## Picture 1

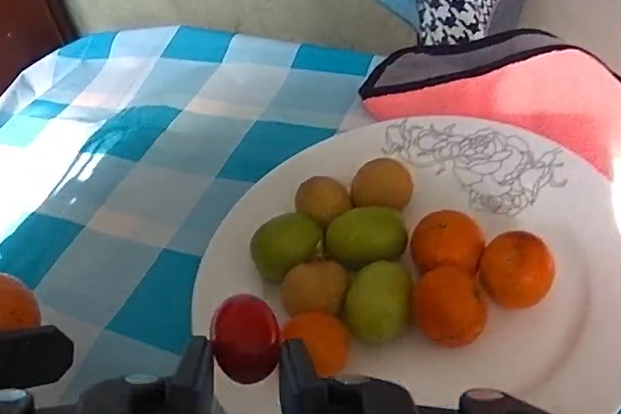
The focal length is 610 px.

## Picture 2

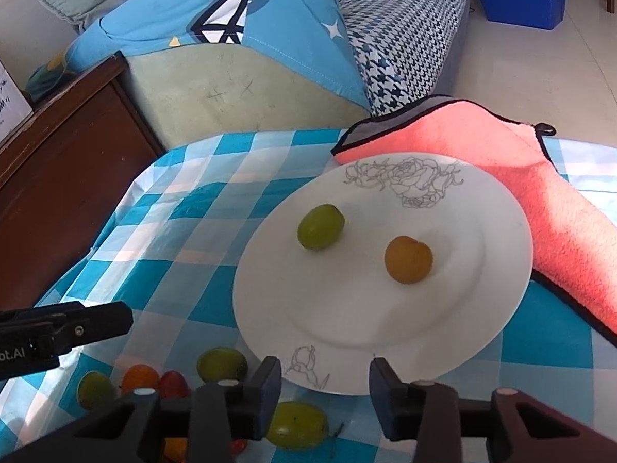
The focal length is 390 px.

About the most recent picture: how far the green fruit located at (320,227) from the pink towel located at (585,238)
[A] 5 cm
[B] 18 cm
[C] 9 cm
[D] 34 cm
[B]

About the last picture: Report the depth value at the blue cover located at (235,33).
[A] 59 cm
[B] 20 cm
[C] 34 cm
[C]

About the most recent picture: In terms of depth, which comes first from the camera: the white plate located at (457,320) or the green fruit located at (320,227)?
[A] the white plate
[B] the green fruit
[A]

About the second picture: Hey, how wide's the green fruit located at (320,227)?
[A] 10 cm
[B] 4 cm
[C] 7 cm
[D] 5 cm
[B]

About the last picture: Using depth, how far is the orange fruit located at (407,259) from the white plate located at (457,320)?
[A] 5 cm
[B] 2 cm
[A]

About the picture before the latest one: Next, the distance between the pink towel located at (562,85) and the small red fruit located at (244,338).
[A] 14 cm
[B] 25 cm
[B]

